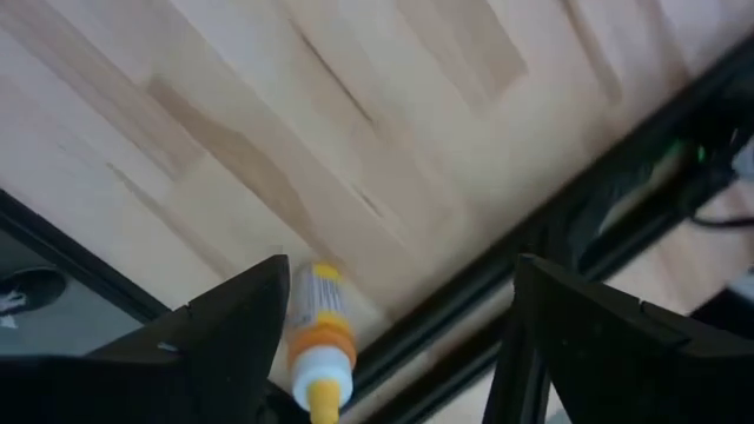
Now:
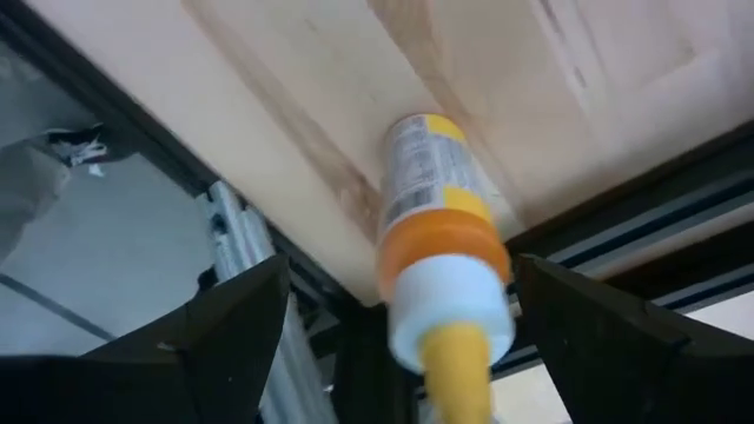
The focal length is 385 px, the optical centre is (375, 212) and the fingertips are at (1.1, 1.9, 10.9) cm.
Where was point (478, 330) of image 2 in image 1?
[336, 385]
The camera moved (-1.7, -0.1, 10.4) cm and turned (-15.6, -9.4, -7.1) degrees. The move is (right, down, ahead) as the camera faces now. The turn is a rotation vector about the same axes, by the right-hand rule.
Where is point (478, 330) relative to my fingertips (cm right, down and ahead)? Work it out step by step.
Match in image 1: (336, 385)
Lens distortion: small
Corrected for the turn = (336, 385) rotated by (15.6, 9.4, 7.1) degrees = (387, 268)
Disparity in x = 387 - 478 = -91 px
Pixels from centre = 387 - 375 = 12 px
Depth = (focal length · move right - pixels from centre · move ahead) / disparity = (385 · (-1.7) - 12 · 10.4) / (-91) = (-654.5 - 124.8) / (-91) = -779.3 / (-91) = 8.6 cm
Right of the camera = (x - centre x) · depth / focal length = (478 - 375) · 8.6 / 385 = 2.3 cm
Down from the camera = (y - centre y) · depth / focal length = (330 - 212) · 8.6 / 385 = 2.6 cm
Offset = (right, down, depth) - fingertips = (2.3, 2.6, 8.6) - (1.1, 1.9, 10.9) = (1.2, 0.7, -2.3) cm
Between the fingers? yes
